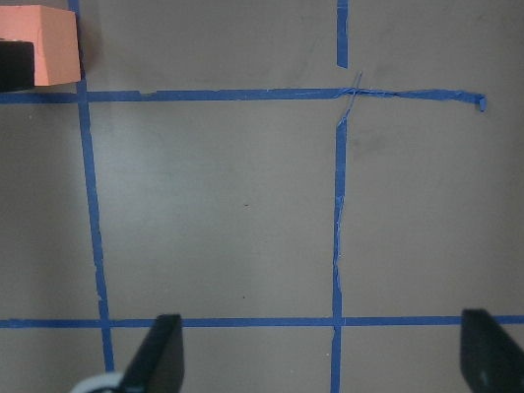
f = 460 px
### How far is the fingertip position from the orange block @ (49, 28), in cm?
33.7

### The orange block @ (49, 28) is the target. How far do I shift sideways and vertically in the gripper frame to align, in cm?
left: 20.6, then up: 14.1

